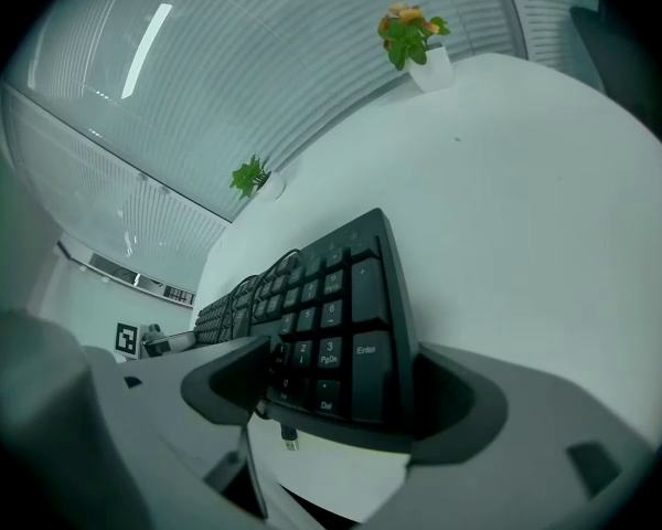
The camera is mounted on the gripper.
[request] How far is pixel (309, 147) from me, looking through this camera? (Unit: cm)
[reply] I'd say 35.2 cm.
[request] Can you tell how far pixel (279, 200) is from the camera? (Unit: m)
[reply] Looks like 0.329 m.
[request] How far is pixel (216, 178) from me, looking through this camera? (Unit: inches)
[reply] Its depth is about 16.7 in.
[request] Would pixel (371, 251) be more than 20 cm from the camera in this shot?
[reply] no
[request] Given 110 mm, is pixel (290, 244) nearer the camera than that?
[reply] no
